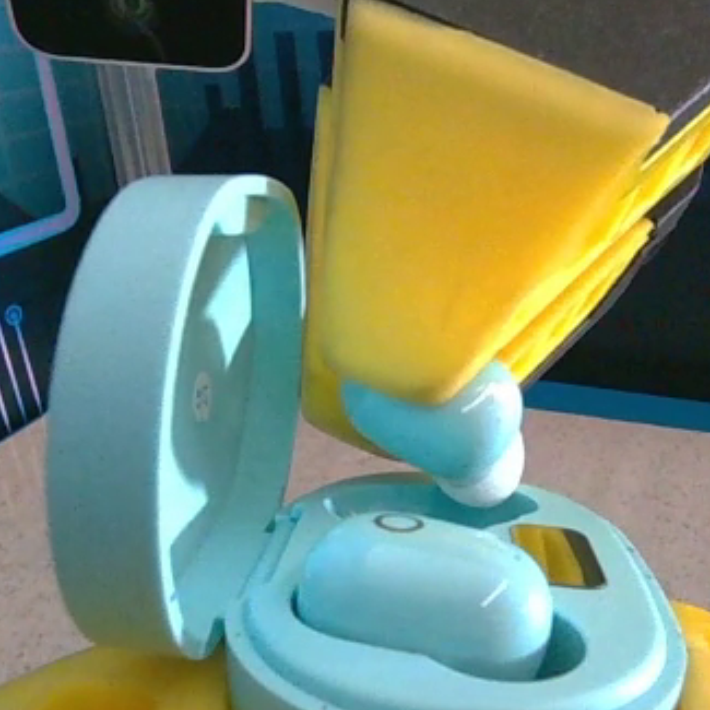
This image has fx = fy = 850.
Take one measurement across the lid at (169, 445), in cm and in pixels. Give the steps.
True span ~ 3.5 cm
Edges: (149, 650), (196, 178)
Span in the image = sqrt((196 - 149)**2 + (650 - 178)**2) = 474 px
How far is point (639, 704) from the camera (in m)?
0.061
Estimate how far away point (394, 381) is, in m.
0.088
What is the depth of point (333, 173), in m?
0.087
